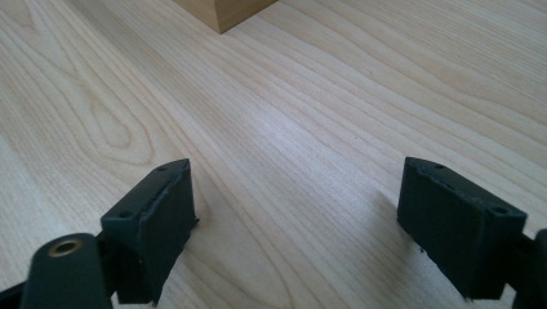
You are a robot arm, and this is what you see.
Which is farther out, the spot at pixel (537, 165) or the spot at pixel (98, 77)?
the spot at pixel (98, 77)
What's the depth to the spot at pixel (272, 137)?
11.9 centimeters
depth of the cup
not in the image
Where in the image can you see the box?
(222, 13)
